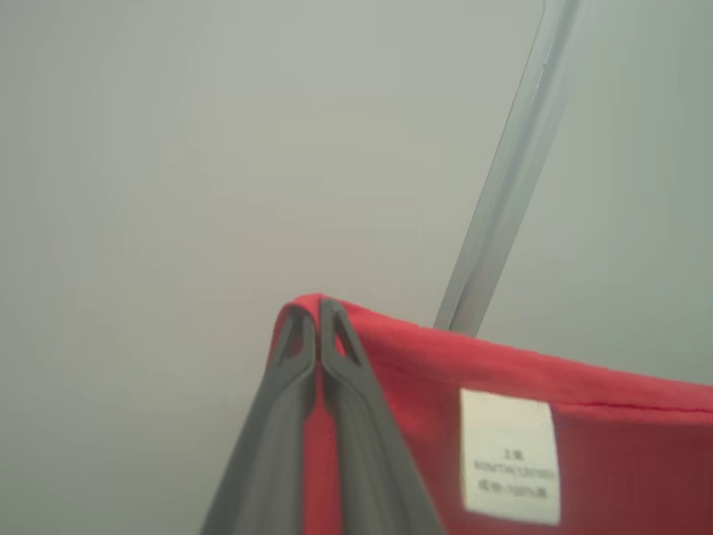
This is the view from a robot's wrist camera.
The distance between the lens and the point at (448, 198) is 442 mm.
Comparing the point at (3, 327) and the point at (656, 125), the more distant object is the point at (656, 125).
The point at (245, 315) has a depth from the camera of 372 mm.
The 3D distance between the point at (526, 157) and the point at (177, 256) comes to 384 mm.
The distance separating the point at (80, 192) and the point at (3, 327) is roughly 137 mm.
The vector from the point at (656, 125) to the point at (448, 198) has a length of 277 mm.
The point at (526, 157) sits 422 mm from the camera.
